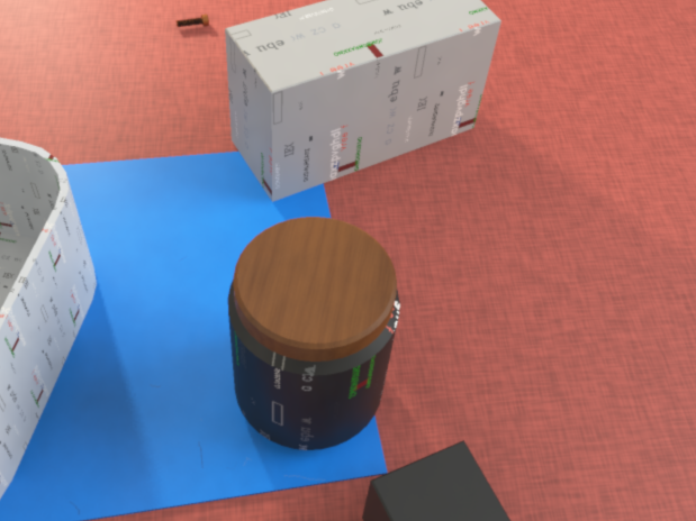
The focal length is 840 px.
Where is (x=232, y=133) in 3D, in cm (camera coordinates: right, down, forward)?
(-8.2, -9.0, 60.0)

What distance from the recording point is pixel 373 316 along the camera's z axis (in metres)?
0.39

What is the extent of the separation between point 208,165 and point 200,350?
0.494 feet

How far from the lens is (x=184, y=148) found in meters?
0.60

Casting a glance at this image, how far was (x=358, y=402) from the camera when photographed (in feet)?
1.43

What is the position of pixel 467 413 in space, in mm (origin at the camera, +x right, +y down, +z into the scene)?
(70, 90, 490)

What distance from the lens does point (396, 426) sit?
483mm

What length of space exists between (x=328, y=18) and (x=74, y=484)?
0.32m

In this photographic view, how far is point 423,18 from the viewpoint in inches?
21.63

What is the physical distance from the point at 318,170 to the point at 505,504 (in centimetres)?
25.2

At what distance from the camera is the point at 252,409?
0.45 m

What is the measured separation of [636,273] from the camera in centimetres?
56.2

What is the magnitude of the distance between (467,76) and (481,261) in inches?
5.11

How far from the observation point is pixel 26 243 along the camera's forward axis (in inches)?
21.16
